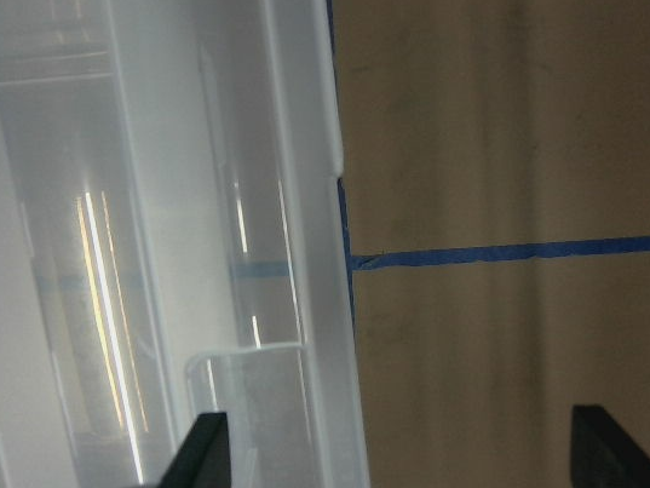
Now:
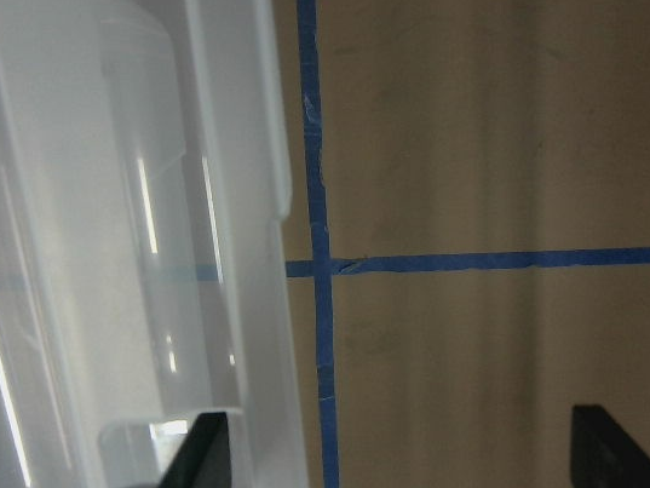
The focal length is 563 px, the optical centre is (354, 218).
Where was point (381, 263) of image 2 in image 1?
[397, 258]
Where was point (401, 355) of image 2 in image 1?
[417, 343]
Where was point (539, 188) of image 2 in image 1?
[536, 186]
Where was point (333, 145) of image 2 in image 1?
[351, 153]
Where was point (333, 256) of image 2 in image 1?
[353, 252]
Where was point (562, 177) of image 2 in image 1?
[556, 176]
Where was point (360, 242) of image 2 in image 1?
[377, 240]
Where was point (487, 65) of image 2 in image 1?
[485, 79]
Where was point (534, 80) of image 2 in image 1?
[527, 90]
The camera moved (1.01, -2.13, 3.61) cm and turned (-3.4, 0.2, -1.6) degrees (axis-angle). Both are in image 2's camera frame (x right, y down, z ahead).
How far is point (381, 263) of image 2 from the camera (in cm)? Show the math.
Same point in image 1: (397, 258)
Lens distortion: small
With the camera's turn undone = (397, 258) rotated by (3.4, -0.2, 1.6) degrees = (394, 226)
Disparity in y = 226 - 263 = -37 px
Pixels from centre = 226 - 218 = 8 px
Depth = (focal length · move down - pixels from centre · move ahead) / disparity = (563 · (-2.13) - 8 · 3.61) / (-37) = (-1199.19 - 28.88) / (-37) = -1228.07 / (-37) = 33.2 cm
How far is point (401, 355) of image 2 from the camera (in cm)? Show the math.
Same point in image 1: (417, 343)
Lens distortion: small
With the camera's turn undone = (417, 343) rotated by (3.4, -0.2, 1.6) degrees = (411, 310)
Disparity in y = 310 - 355 = -45 px
Pixels from centre = 310 - 218 = 92 px
Depth = (focal length · move down - pixels from centre · move ahead) / disparity = (563 · (-2.13) - 92 · 3.61) / (-45) = (-1199.19 - 332.12) / (-45) = -1531.31 / (-45) = 34.0 cm
